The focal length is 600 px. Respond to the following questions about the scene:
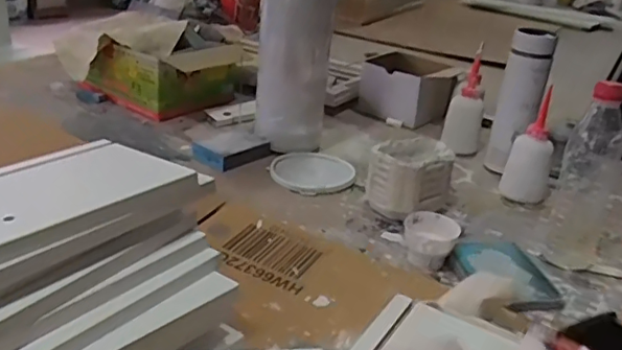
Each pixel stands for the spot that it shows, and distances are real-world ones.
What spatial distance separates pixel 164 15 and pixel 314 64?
381 mm

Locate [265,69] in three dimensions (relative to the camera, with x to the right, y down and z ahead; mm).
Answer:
(-70, -161, 915)

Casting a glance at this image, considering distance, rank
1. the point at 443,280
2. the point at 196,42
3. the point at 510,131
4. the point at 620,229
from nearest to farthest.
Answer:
1. the point at 443,280
2. the point at 620,229
3. the point at 510,131
4. the point at 196,42

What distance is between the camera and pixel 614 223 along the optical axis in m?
0.848

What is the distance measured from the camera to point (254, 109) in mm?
979

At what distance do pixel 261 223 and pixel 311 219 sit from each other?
0.246 feet

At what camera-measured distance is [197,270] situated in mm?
439

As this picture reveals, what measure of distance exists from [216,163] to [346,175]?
0.621 feet

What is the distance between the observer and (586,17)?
7.683 feet

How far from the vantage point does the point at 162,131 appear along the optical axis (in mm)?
969

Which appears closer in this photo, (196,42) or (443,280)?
(443,280)

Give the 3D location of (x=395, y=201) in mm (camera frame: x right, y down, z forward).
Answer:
(109, 34, 769)

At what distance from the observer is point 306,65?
0.889 metres

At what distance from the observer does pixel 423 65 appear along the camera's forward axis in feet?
3.772

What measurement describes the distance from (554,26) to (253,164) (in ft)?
5.956

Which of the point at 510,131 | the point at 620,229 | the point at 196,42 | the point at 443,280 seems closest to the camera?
the point at 443,280

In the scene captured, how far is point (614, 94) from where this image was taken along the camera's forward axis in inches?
25.80

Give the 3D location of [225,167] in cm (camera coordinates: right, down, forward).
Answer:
(-12.2, -1.0, 85.4)

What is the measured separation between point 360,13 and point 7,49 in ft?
4.667

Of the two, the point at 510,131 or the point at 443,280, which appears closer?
the point at 443,280

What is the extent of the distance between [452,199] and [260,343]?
1.327 feet

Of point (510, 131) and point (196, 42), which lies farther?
point (196, 42)

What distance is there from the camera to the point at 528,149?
849mm
